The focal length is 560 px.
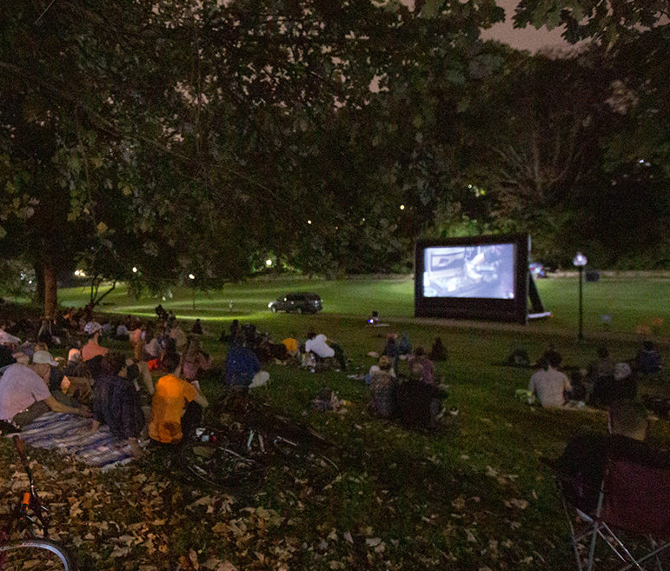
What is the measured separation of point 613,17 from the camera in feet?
13.1

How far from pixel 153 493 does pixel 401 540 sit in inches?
99.2

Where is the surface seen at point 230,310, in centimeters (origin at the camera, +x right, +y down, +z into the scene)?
(-739, 179, 3958)

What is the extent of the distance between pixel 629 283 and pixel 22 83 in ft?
167

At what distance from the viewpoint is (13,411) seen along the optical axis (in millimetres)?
6830

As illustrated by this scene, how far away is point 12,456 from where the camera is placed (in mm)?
6615

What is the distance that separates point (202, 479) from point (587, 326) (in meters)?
30.9

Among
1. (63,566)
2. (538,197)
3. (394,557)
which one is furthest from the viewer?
(538,197)

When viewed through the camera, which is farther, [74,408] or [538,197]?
[538,197]

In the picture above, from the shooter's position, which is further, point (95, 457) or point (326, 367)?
point (326, 367)

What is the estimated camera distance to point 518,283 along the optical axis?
29.3m

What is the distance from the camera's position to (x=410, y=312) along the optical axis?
131 feet

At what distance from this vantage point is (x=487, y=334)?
26.1 meters

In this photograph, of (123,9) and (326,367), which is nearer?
(123,9)

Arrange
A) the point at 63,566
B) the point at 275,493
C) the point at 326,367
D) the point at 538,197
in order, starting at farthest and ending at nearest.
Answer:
1. the point at 538,197
2. the point at 326,367
3. the point at 275,493
4. the point at 63,566

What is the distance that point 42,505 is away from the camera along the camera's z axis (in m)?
4.34

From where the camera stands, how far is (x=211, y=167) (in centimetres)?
670

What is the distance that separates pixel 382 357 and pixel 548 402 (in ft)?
10.5

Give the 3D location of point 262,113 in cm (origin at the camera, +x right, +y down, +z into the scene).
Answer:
(-89, -212, 689)

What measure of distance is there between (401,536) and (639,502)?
203 centimetres

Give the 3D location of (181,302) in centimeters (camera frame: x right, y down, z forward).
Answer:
(-1398, 158, 5072)

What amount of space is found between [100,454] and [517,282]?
2596cm

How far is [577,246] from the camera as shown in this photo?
4842 centimetres
